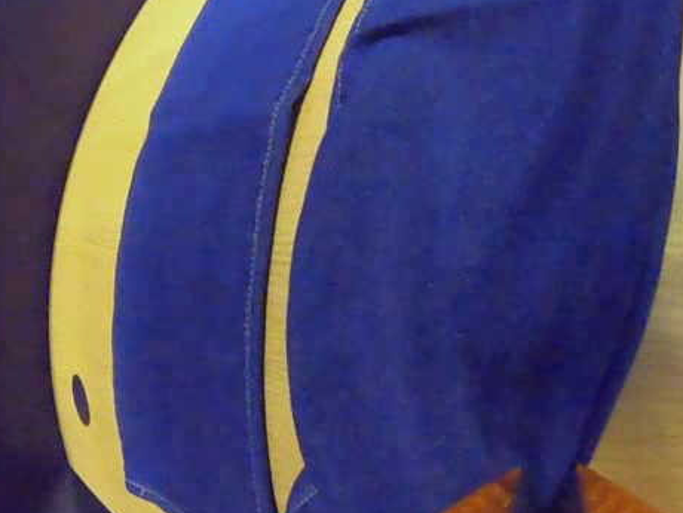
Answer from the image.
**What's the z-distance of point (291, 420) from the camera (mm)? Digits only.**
204

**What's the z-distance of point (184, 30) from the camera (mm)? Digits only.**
380

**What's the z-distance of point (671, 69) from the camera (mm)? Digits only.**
118

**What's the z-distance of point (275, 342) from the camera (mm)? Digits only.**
217

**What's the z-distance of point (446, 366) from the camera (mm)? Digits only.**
152

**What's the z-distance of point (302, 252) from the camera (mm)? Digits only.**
211

